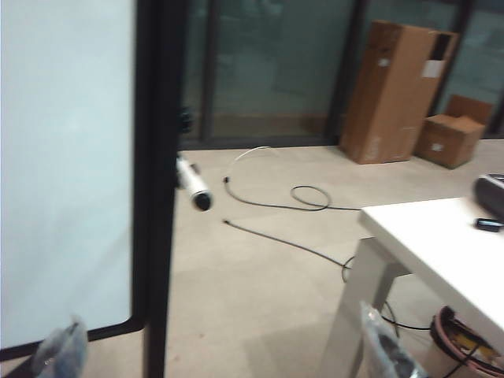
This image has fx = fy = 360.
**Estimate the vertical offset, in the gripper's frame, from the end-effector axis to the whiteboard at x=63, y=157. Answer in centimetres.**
Down 4.3 cm.

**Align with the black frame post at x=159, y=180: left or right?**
Left.

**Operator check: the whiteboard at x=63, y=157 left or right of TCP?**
Left.

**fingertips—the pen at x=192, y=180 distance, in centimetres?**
21.0 cm.

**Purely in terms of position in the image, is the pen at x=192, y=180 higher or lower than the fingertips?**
Higher.

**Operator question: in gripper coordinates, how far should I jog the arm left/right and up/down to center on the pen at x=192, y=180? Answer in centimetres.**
Left 4.8 cm and down 6.8 cm.

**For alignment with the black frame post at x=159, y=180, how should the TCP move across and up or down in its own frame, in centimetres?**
Left 7.7 cm and down 7.1 cm.

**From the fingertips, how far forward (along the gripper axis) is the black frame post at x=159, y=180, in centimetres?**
19.8 cm.

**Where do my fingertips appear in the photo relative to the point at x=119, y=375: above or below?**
Above.

